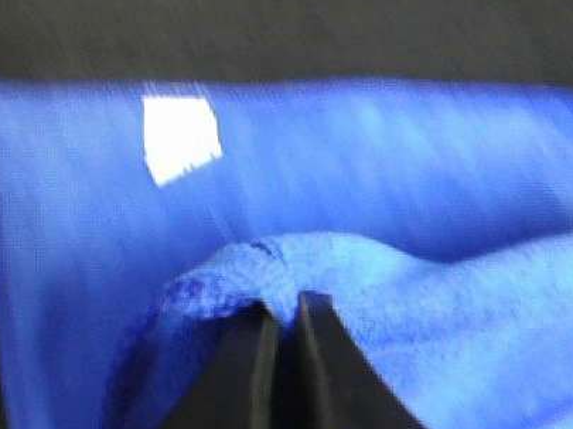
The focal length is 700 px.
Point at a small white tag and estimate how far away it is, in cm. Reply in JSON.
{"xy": [180, 136], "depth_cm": 25.1}
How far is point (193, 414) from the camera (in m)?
0.080
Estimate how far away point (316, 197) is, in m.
0.272
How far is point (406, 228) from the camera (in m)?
0.289
